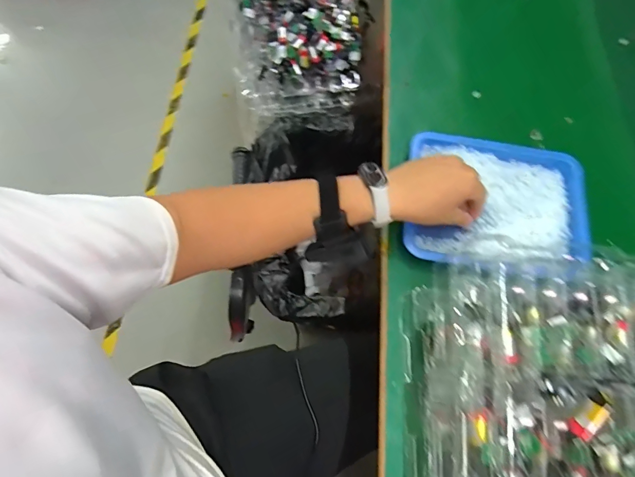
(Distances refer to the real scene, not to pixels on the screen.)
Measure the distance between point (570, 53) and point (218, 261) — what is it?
893 millimetres

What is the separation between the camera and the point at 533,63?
883 millimetres

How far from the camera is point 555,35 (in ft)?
2.761

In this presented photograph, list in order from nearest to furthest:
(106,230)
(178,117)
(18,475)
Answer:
(18,475)
(106,230)
(178,117)

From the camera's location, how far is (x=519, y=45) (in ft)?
2.840

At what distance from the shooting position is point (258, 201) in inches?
16.22

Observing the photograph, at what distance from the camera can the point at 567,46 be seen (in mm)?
849

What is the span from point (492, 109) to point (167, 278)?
897 mm

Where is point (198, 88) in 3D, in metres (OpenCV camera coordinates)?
(-0.437, -0.548, 1.442)

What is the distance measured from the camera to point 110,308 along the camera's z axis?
0.301 metres

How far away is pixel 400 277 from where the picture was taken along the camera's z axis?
463mm

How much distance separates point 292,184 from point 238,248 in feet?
0.294

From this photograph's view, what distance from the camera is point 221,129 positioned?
151.9cm

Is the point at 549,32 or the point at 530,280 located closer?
the point at 530,280

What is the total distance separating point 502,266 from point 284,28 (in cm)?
67.0

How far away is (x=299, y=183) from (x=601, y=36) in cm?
83.3

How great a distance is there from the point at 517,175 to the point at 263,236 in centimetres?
34.1

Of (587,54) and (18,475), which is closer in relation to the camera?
(18,475)

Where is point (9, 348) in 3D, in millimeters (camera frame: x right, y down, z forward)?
(-156, 55, 199)

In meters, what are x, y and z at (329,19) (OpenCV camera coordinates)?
(0.026, -0.466, 0.840)

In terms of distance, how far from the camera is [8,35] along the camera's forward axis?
6.235 ft

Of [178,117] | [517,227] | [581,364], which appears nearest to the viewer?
[581,364]
